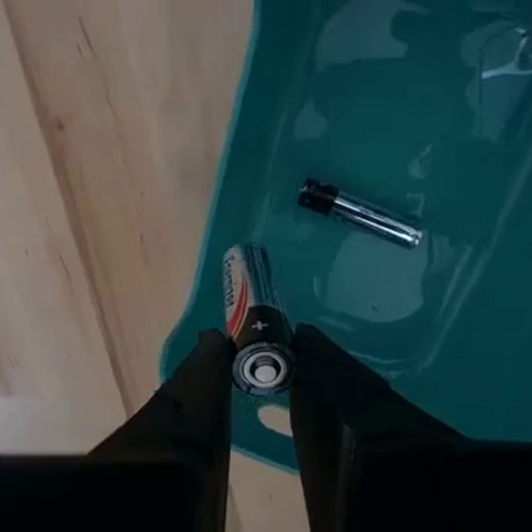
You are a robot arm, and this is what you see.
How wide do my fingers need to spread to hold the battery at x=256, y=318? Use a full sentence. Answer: The estimated width of the battery at x=256, y=318 is 12 mm.
